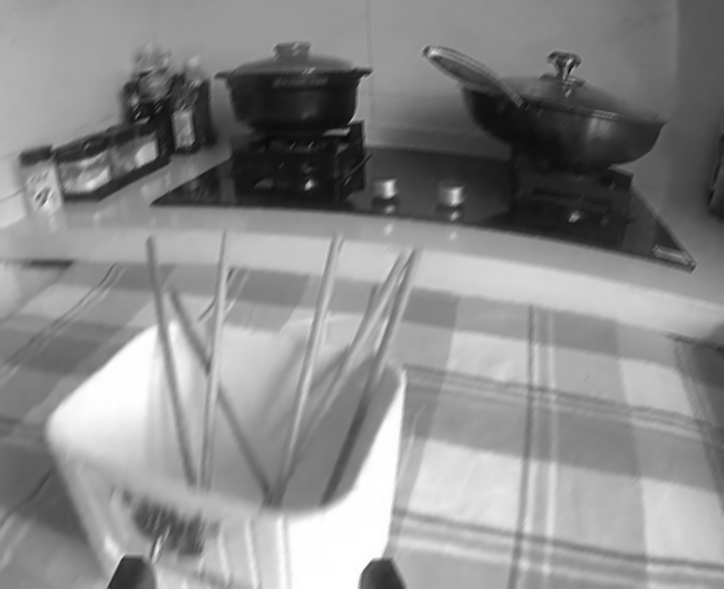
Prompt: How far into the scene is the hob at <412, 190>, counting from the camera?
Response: approximately 82.4 cm

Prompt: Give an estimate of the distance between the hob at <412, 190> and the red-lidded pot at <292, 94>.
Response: approximately 23.1 cm

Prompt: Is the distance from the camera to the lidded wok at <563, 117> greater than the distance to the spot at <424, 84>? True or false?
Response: false

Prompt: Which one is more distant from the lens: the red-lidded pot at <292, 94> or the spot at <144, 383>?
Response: the red-lidded pot at <292, 94>

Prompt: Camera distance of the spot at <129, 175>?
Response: approximately 94.4 cm

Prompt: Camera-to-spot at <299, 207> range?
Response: approximately 75.2 cm

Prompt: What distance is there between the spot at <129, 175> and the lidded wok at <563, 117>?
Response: approximately 72.0 cm

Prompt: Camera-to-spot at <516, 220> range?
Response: approximately 72.9 cm

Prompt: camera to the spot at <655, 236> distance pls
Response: approximately 72.8 cm

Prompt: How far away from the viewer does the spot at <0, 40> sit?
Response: approximately 71.3 cm

